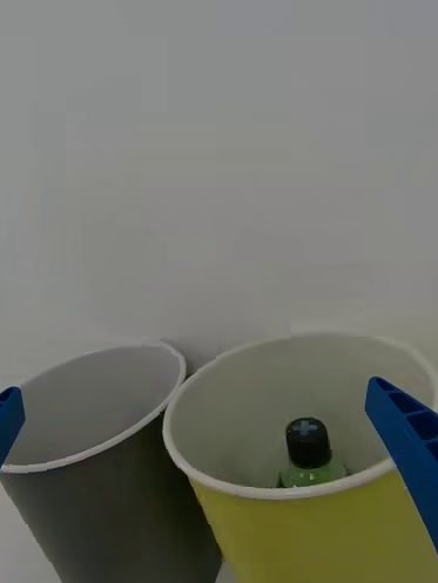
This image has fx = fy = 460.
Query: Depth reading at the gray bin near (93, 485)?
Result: 36.3 cm
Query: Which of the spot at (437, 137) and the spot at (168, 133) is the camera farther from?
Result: the spot at (168, 133)
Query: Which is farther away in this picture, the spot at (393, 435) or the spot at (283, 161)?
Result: the spot at (283, 161)
